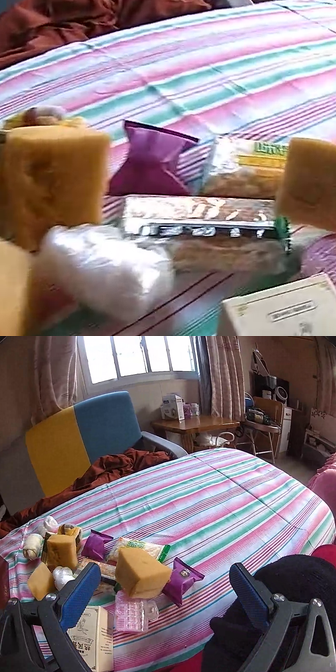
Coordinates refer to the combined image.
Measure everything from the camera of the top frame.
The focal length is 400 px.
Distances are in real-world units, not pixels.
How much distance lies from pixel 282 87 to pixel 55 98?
9.05 inches

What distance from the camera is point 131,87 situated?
39.3 cm

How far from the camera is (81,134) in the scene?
227 mm

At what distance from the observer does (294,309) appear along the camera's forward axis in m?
0.152

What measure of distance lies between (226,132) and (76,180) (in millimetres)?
155

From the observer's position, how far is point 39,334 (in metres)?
0.196

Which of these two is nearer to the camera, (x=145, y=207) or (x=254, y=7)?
(x=145, y=207)

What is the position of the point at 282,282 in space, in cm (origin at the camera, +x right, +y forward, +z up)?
(6.7, 21.9, -6.7)

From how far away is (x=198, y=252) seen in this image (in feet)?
0.717

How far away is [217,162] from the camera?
0.278 meters

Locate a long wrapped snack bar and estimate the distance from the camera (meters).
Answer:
(205,225), 0.230 meters

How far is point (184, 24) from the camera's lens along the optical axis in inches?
20.71

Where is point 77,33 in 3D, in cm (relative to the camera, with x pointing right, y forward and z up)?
(-15.1, 60.7, 21.9)

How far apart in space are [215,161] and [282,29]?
34.5 centimetres

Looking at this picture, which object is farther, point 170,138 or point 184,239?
point 170,138

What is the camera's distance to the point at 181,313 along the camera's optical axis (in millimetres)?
205

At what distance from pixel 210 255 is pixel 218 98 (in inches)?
7.85

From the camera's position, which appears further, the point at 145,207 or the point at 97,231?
the point at 145,207
